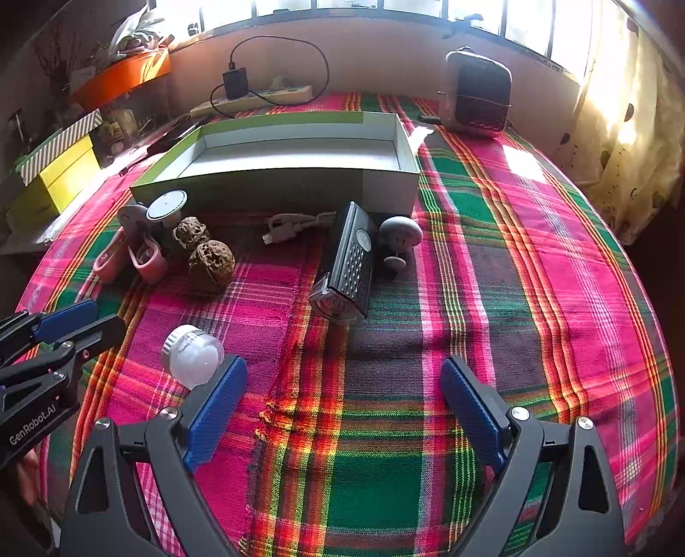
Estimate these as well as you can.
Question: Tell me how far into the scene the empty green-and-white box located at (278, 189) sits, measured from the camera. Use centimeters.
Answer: 17.3

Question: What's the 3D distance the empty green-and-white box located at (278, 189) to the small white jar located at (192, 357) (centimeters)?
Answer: 12.7

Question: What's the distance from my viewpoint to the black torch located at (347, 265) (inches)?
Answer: 4.8

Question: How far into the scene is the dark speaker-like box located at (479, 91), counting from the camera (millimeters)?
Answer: 251

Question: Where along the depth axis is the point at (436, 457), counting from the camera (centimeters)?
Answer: 9.0

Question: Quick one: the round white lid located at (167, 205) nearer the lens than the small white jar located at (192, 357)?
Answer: nope

